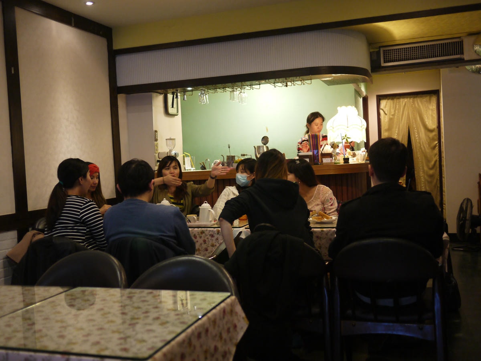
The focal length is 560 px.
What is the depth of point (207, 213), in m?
4.256
